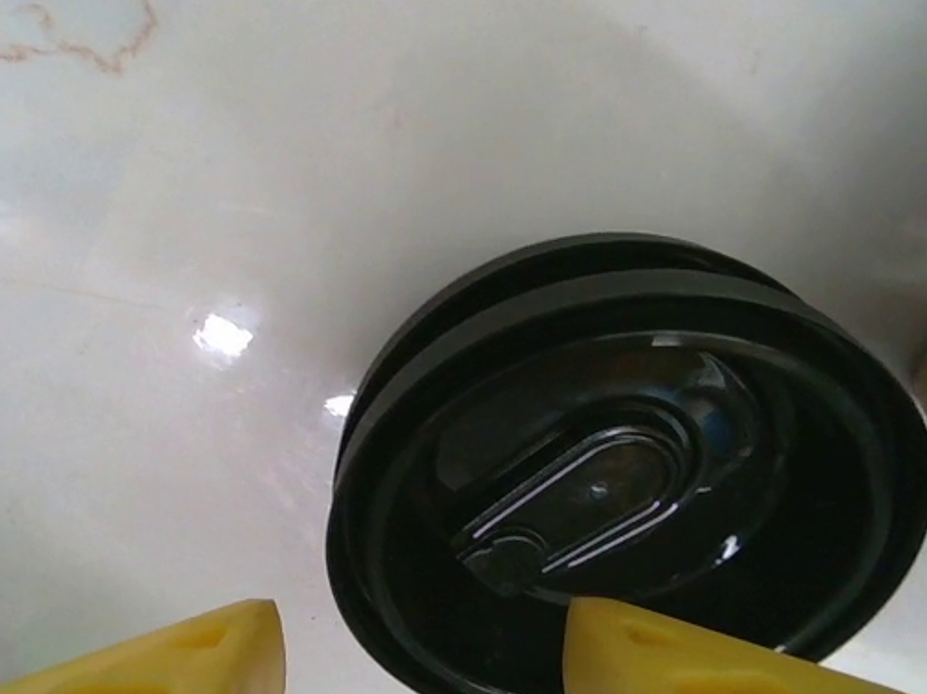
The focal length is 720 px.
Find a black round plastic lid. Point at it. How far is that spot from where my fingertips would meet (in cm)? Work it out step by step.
Where the fingertips would meet: pixel (423, 634), depth ≈ 9.4 cm
Black round plastic lid: pixel (620, 418), depth ≈ 11.9 cm
Ahead = object depth - fingertip depth = 11.9 - 9.4 = 2.5 cm
Right of the fingertips ≈ 3.3 cm
Down from the fingertips ≈ -2.6 cm
Distance = √(ahead² + right² + down²) = √(2.5² + 3.3² + (-2.6)²) = 4.9 cm
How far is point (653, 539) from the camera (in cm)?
13.1
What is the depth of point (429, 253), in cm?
13.3
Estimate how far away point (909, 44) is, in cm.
11.6
